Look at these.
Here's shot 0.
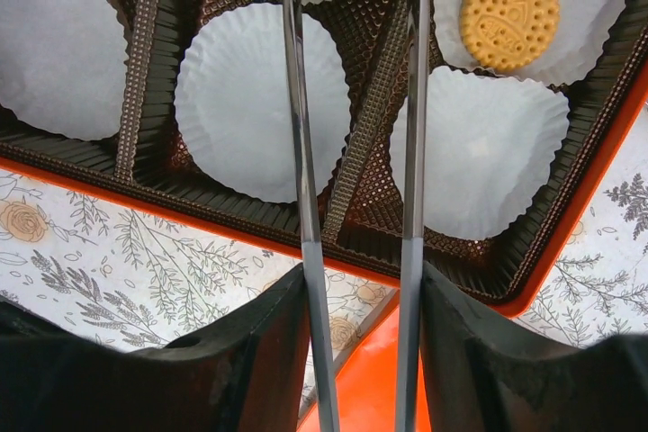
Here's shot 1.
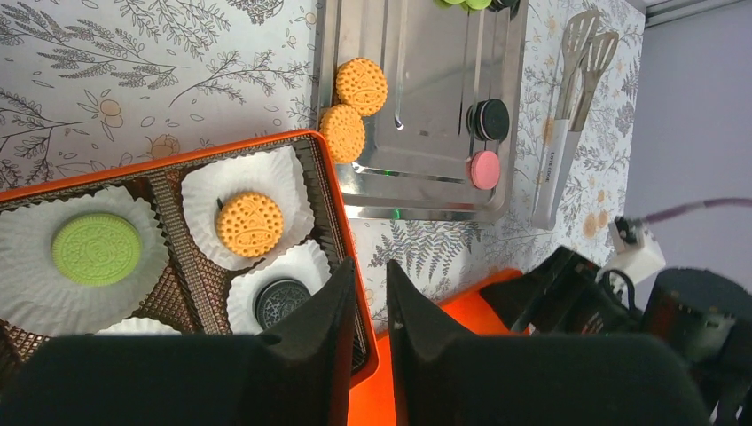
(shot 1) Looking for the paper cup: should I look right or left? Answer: Left
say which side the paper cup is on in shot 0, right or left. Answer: Right
